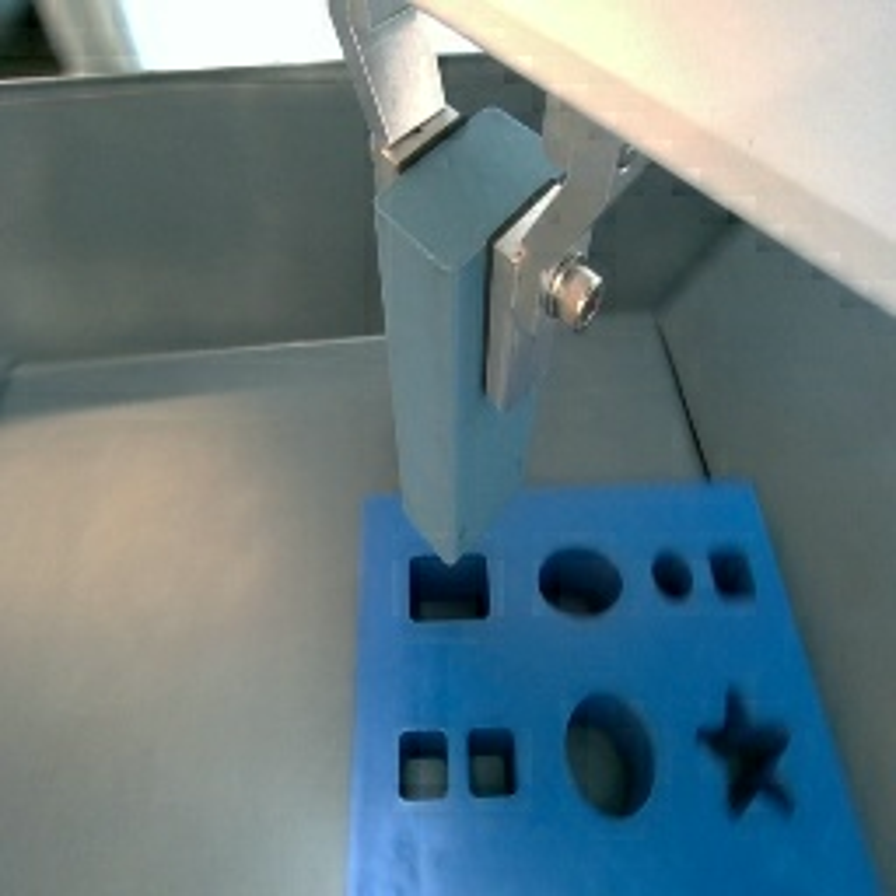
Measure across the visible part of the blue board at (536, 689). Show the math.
True span: about 22.6 cm
Edges: (358, 689), (810, 689)
Span in pixels = 810 - 358 = 452 px
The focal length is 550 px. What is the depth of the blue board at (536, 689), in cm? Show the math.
Depth = focal length * true span / span in pixels = 550 * 22.6 / 452 = 27.5 cm
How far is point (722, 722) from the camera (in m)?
0.265
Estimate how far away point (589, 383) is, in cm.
41.8
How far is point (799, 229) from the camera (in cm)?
6.4
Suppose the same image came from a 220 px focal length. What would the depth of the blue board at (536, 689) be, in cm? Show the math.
Depth = focal length * true span / span in pixels = 220 * 22.6 / 452 = 11.0 cm
